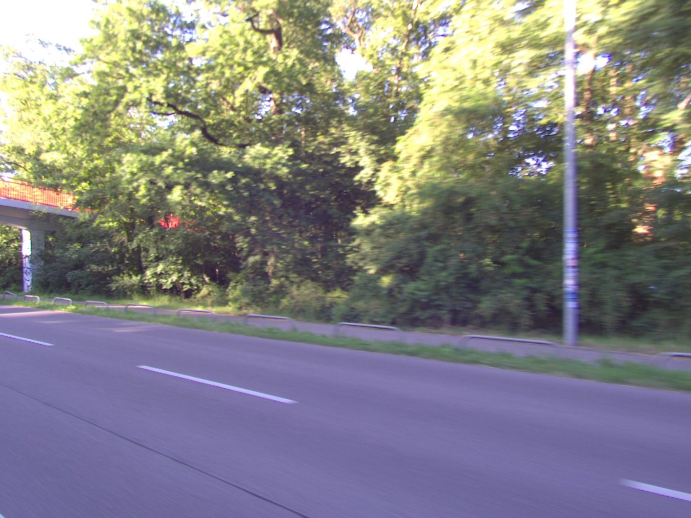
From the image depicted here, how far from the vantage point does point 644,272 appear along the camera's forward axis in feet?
38.2

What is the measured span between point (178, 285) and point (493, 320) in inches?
629

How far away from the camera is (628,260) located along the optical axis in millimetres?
11686

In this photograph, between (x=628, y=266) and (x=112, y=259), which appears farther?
(x=112, y=259)

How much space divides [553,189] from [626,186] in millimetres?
2807

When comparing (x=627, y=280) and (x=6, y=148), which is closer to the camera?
(x=627, y=280)

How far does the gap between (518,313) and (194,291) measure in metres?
19.0

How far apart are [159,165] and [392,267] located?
23.0 feet

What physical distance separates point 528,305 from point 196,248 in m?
15.1

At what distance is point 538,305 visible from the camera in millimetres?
12002

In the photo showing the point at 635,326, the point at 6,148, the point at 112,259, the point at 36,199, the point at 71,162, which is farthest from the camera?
the point at 6,148

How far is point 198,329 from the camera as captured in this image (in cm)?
1062

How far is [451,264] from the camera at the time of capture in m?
12.1

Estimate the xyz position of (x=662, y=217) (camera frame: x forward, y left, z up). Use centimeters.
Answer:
(1096, -660, 84)

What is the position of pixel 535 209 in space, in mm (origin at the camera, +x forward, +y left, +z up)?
(12579, -4632, 1177)

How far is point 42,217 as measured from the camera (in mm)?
25718

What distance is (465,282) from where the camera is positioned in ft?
40.0

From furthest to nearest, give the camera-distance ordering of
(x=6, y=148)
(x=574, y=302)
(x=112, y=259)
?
(x=6, y=148) > (x=112, y=259) > (x=574, y=302)

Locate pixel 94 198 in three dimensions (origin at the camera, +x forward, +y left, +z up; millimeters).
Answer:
(21546, 11657, 2742)

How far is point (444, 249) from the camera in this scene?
12157mm

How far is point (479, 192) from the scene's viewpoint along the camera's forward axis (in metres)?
11.9

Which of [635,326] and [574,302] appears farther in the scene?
[635,326]

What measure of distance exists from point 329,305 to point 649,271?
8.10 m
